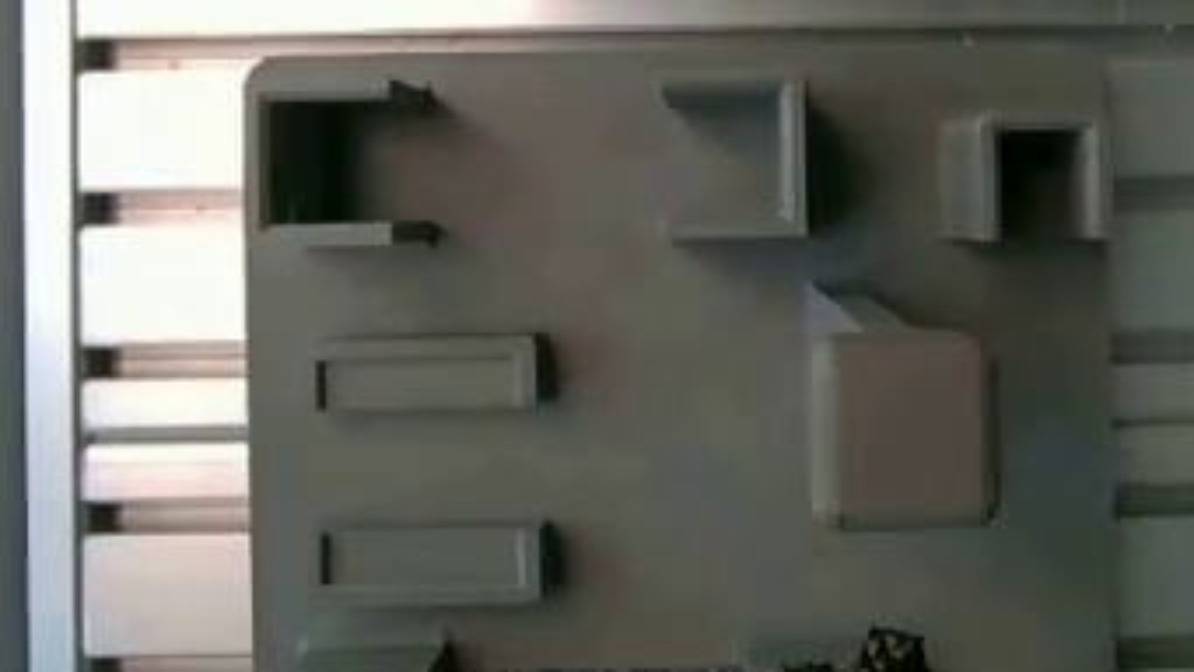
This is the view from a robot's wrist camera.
[request] How far away does the small grey slotted block located at [901, 393] sit from the point where this was shot?
[reply] The depth is 213 mm.
[request] For the small grey slotted block located at [901, 393], is its width over 10 mm?
[reply] yes
